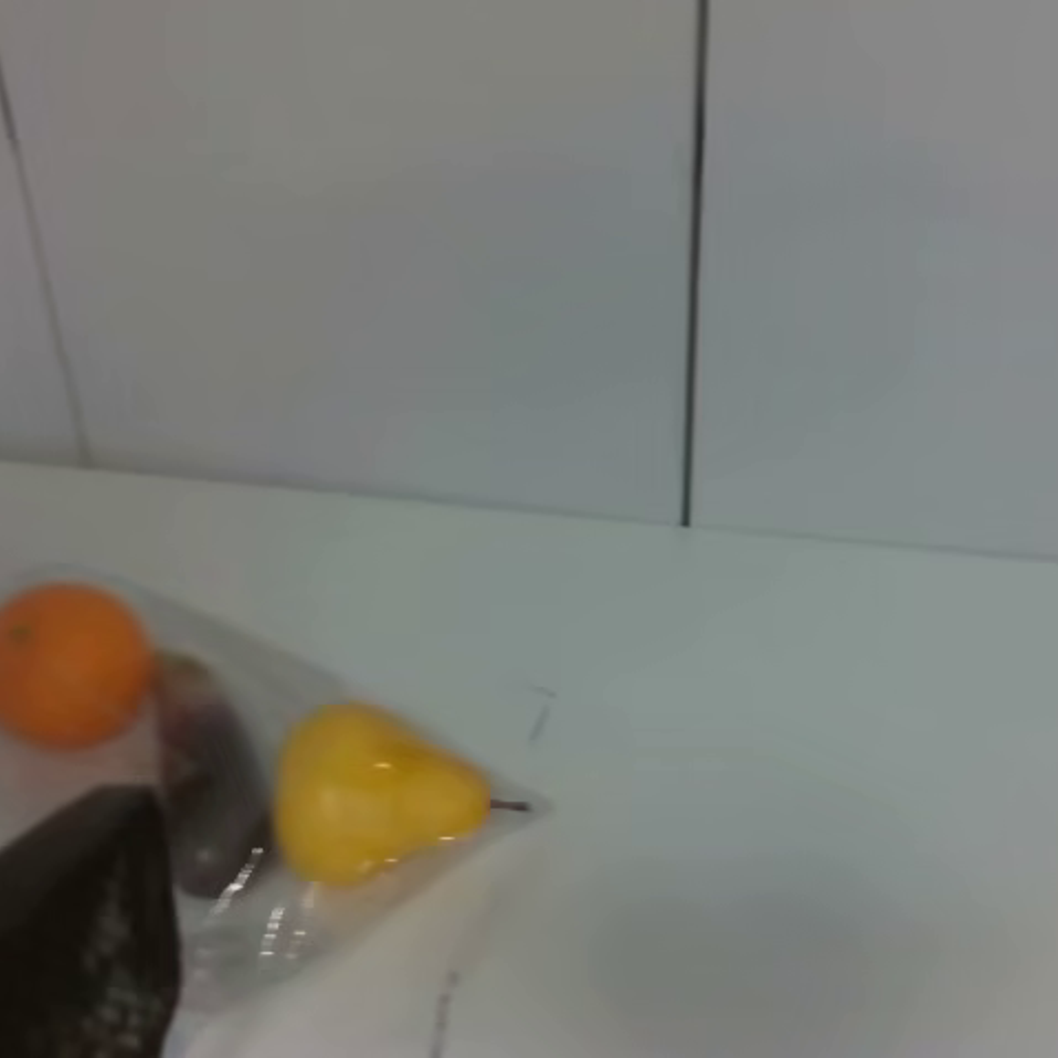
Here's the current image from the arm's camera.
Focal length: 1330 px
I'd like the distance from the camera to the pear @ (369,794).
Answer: 541 mm
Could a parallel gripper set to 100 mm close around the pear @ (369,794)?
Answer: yes
